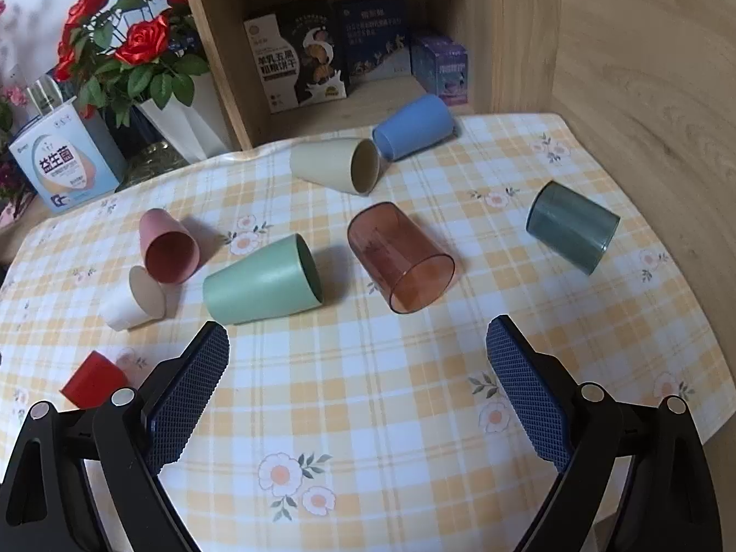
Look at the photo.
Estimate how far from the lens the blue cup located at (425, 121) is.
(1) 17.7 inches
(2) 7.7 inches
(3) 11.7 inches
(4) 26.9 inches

(1)

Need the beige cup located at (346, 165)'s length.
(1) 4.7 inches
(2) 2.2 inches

(1)

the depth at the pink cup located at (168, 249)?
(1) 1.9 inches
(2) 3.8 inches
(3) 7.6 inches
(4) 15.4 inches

(4)

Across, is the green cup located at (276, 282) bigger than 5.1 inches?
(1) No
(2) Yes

(1)

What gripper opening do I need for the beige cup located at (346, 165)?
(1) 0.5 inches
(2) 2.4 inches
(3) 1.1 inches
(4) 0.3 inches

(2)

